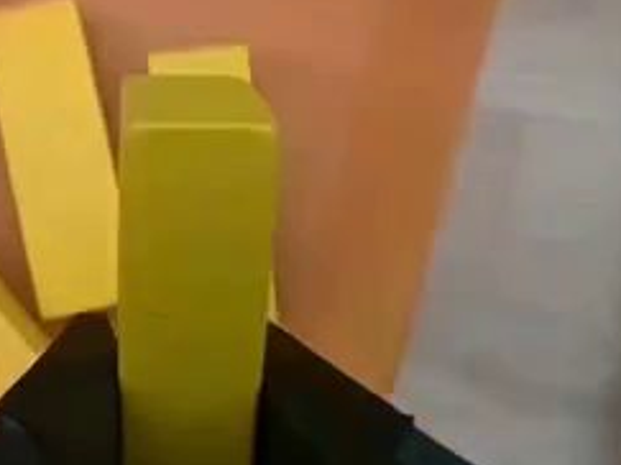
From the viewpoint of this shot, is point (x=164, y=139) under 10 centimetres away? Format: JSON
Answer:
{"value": true}
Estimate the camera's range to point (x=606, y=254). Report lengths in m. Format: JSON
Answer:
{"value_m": 0.233}
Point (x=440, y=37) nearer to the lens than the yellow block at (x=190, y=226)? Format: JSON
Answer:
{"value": false}
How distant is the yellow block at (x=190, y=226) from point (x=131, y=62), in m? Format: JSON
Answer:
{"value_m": 0.147}
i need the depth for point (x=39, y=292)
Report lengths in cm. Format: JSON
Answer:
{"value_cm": 18.2}
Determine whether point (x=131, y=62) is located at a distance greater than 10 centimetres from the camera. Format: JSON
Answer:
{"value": true}
